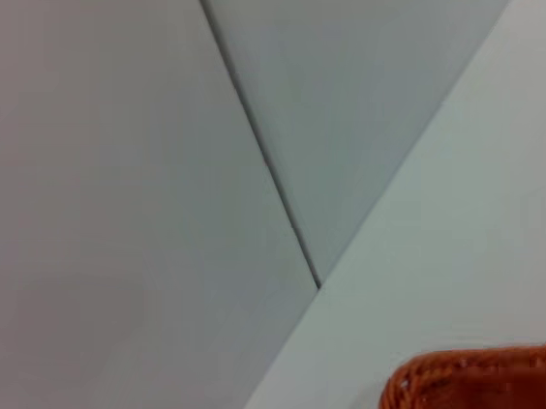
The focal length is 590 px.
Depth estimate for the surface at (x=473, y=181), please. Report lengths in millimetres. Its depth is about 469 mm.
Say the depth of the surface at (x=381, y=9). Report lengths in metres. That's 0.370 m.
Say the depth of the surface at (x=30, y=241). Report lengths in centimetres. I'd say 21.6 cm.
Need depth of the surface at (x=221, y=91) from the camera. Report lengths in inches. Looks like 11.0 in.
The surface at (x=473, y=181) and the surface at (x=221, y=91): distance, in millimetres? About 265 mm.
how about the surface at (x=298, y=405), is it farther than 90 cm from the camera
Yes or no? No.
